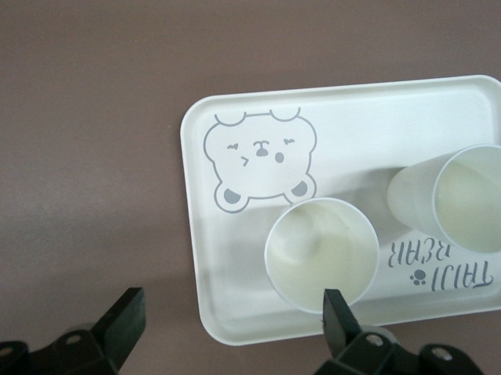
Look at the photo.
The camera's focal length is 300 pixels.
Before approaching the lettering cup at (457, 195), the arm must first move 19.5 centimetres to the right and 4.8 centimetres up.
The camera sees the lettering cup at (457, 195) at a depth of 27.2 centimetres.
